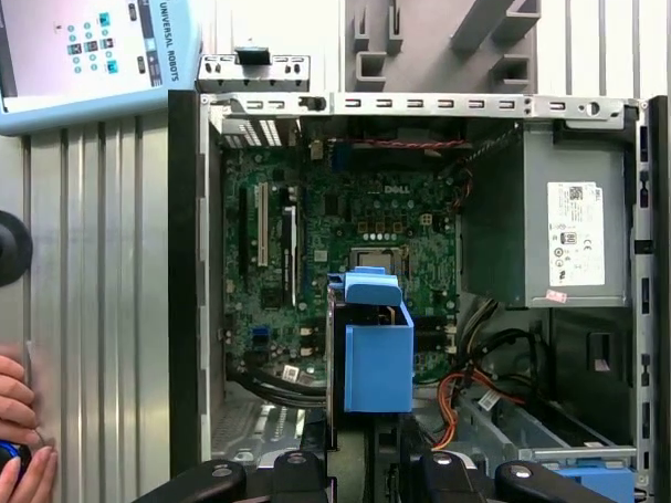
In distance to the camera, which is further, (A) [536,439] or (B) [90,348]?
(B) [90,348]

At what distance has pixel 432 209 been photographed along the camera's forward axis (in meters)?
0.464

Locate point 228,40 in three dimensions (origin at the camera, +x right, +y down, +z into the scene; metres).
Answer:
(-0.117, -0.230, 0.474)

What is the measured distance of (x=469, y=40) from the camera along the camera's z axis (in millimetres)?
461

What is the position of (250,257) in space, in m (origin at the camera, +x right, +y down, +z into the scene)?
(-0.088, 0.006, 0.453)

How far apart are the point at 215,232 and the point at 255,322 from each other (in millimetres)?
103

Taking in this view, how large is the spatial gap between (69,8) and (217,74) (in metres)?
0.234

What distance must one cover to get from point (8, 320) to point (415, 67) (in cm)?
51.7

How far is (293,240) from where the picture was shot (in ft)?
1.271

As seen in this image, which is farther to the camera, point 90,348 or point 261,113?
point 90,348

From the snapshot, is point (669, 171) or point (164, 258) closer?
point (669, 171)

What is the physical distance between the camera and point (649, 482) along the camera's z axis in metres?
0.317

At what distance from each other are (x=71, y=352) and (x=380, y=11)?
0.497m

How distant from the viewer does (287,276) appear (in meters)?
0.386

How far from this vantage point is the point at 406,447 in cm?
12.4

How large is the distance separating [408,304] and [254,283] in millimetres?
162

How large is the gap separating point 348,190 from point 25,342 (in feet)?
1.256

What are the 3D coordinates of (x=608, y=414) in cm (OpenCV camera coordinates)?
(22.8, 13.6, 36.0)

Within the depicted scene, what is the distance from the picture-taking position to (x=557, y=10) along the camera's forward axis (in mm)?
492

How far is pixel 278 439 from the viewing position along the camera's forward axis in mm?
352

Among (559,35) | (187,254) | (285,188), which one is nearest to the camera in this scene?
(187,254)

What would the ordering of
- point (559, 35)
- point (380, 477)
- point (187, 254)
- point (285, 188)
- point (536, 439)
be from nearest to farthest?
1. point (380, 477)
2. point (187, 254)
3. point (536, 439)
4. point (285, 188)
5. point (559, 35)

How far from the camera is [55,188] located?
0.466 meters
